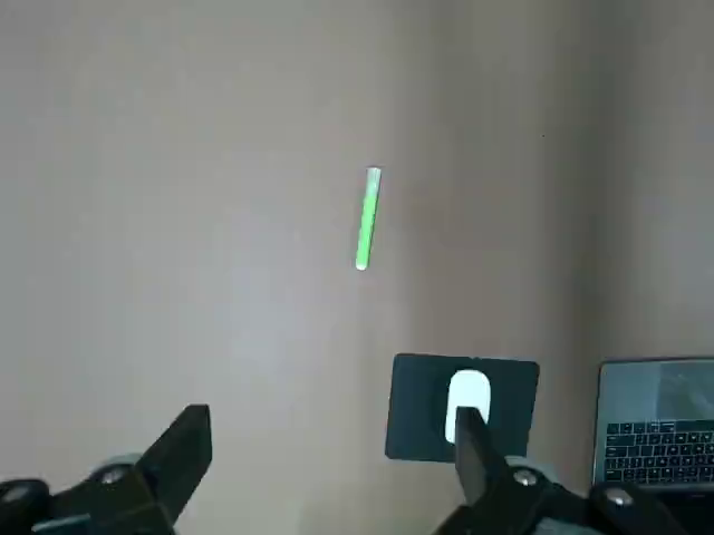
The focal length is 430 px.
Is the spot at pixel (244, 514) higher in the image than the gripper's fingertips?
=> No.
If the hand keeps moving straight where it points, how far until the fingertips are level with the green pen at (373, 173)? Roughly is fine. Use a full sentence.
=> The fingertips would draw even with the green pen at (373, 173) after a forward move of 43 centimetres.
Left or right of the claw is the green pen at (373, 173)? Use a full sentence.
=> Relative to the end effector, the green pen at (373, 173) falls on the right.
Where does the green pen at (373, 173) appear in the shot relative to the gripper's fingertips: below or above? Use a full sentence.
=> The green pen at (373, 173) appears above the gripper's fingertips in the shot.
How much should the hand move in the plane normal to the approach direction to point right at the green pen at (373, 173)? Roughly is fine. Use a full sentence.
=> To center the green pen at (373, 173) on the tool axis, the gripper moves 2 centimetres right and 13 centimetres up.
